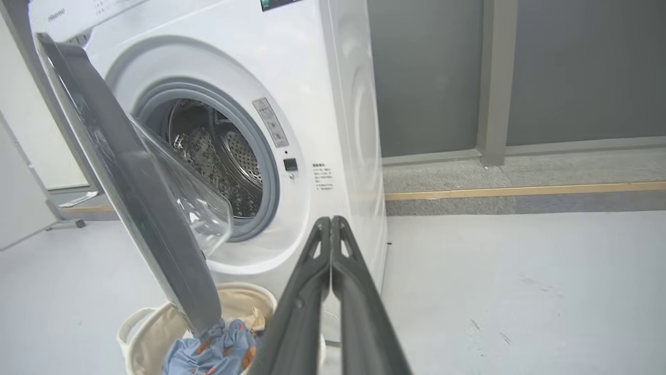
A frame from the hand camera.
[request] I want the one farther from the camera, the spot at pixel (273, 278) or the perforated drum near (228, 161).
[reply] the perforated drum near (228, 161)
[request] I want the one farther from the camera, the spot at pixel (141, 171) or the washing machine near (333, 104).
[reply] the washing machine near (333, 104)
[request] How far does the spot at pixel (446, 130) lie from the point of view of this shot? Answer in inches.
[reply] 48.4 inches
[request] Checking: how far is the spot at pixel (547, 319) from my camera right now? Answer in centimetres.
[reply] 60.0 centimetres
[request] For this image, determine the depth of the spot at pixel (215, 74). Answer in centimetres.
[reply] 42.0 centimetres
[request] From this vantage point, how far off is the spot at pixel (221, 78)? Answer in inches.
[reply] 16.6 inches
